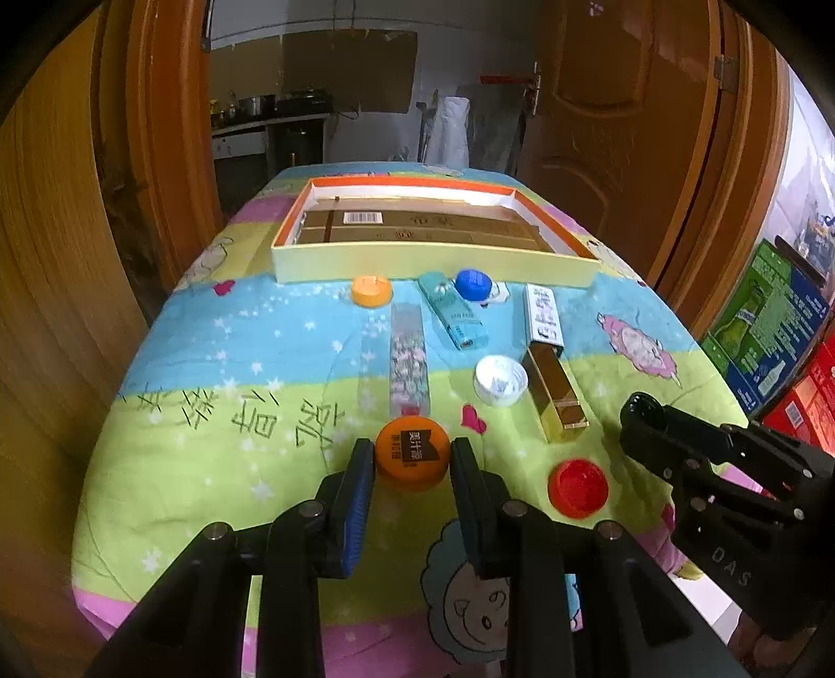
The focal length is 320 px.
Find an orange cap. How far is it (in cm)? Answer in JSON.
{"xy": [410, 448], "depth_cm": 11.8}
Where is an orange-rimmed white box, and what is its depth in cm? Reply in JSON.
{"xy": [569, 264], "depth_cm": 26.4}
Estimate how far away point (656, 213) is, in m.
0.499
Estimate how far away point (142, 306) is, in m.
0.201
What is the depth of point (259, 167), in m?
1.431
